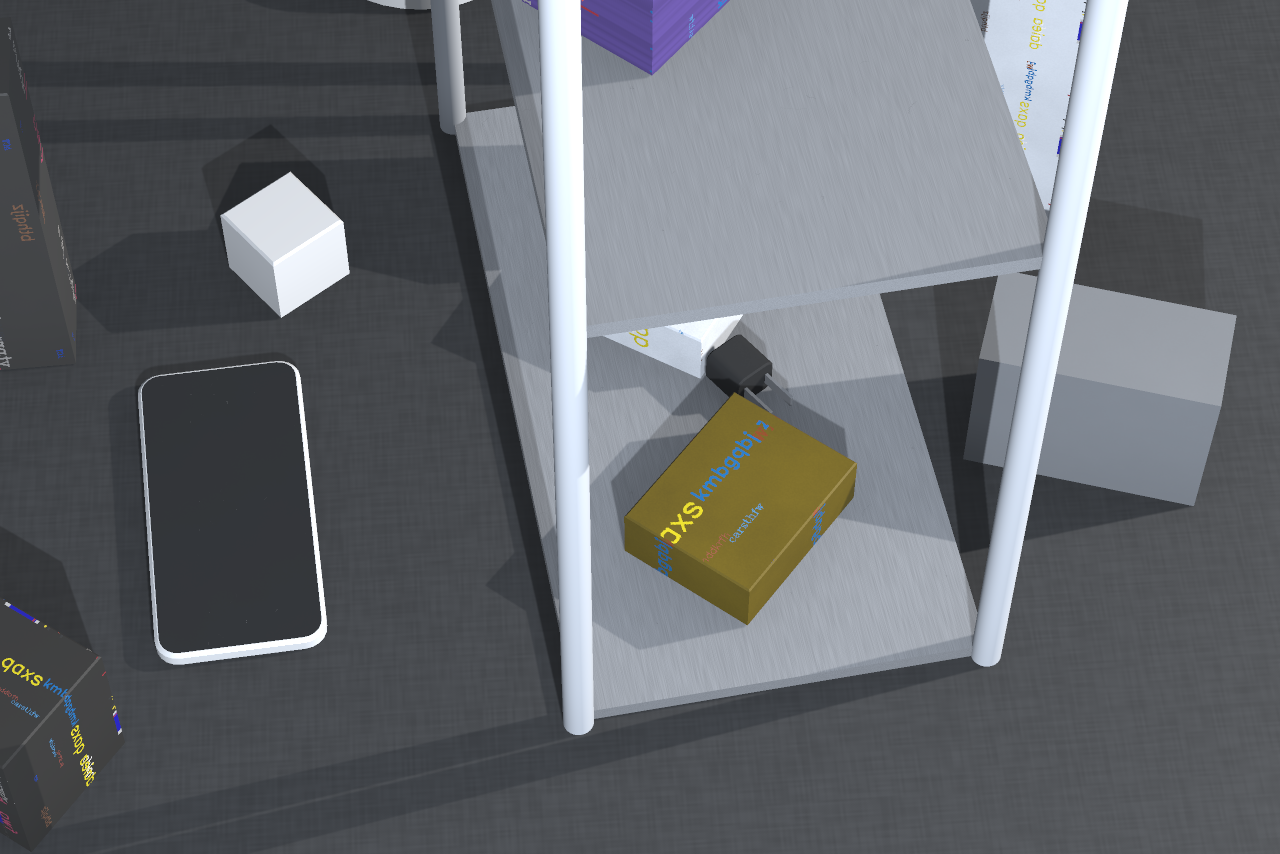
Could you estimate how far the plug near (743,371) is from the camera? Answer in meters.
1.36 m.
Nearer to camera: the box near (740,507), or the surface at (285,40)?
The box near (740,507).
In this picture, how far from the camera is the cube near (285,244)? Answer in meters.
1.39 m.
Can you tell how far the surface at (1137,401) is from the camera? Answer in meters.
1.30 m.
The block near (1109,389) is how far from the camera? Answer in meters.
1.30 m.
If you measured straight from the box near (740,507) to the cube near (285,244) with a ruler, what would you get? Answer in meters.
0.25 m.
